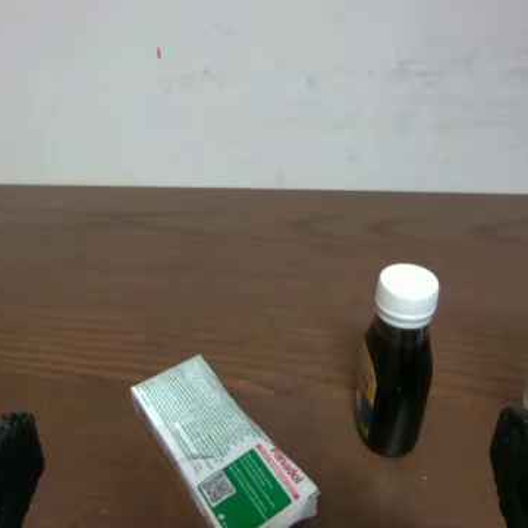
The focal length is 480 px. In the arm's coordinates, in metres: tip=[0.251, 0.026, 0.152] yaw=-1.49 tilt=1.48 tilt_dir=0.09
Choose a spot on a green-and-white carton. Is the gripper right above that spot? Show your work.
Green-and-white carton: pixel (253, 490)
Spot straight below the gripper: below the picture
Error right in the picture ≈ -0.002 m
Error up in the picture ≈ 0.075 m
Picture right, in the arm's axes = (cos(yaw), sin(yaw)) = (cos(-1.49), sin(-1.49)) = (0.081, -0.997)
Picture up, in the arm's axes = (-sin(yaw), cos(yaw)) = (0.997, 0.081)
Move = error right × picture right + error up × picture up = -0.002 × (0.081, -0.997) + 0.075 × (0.997, 0.081) = (0.075, 0.008) m
Goal = tip + move = (0.251, 0.026) + (0.075, 0.008) = (0.326, 0.034) m
Length of the move = √(0.075² + 0.008²) = 0.075 m
Lined up (within 0.02 m)? 0.075 ≥ 0.02, so no
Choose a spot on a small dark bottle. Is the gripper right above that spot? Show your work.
Small dark bottle: pixel (395, 360)
Spot straight below the gripper: below the picture
Error right in the picture ≈ 0.071 m
Error up in the picture ≈ 0.119 m
Picture right, in the arm's axes = (cos(yaw), sin(yaw)) = (cos(-1.49), sin(-1.49)) = (0.081, -0.997)
Picture up, in the arm's axes = (-sin(yaw), cos(yaw)) = (0.997, 0.081)
Move = error right × picture right + error up × picture up = 0.071 × (0.081, -0.997) + 0.119 × (0.997, 0.081) = (0.124, -0.061) m
Goal = tip + move = (0.251, 0.026) + (0.124, -0.061) = (0.375, -0.035) m
Length of the move = √(0.124² + (-0.061)²) = 0.138 m
Lined up (within 0.02 m)? 0.138 ≥ 0.02, so no
